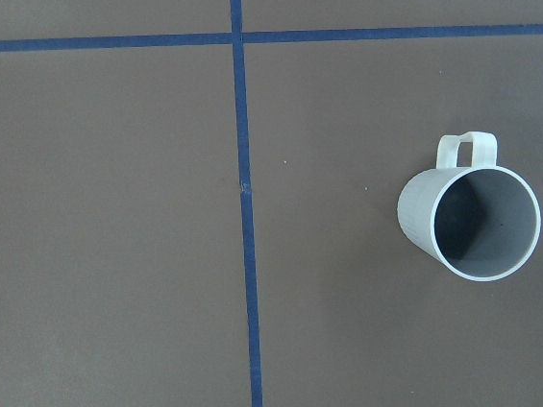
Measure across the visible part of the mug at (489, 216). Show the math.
Physical size ≈ 10.1 cm
Endpoints: (428, 170), (533, 249)
Size in the image = √((533 − 428)² + (249 − 170)²) = 131 px
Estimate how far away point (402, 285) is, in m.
0.413
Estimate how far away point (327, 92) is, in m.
0.403
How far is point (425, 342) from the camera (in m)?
0.416
